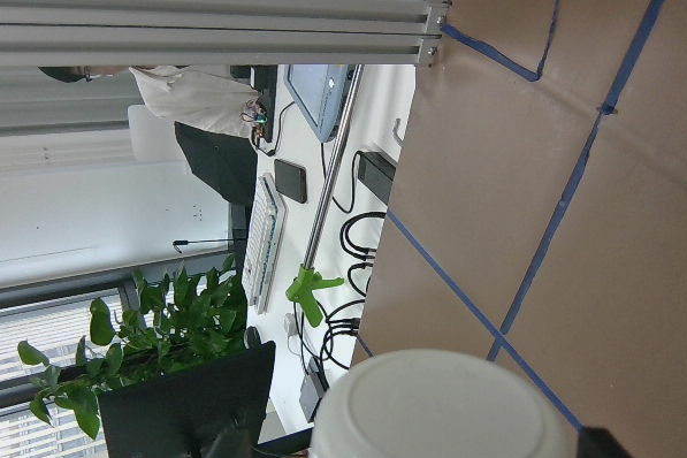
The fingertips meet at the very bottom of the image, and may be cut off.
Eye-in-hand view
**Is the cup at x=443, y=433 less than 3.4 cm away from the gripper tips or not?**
No.

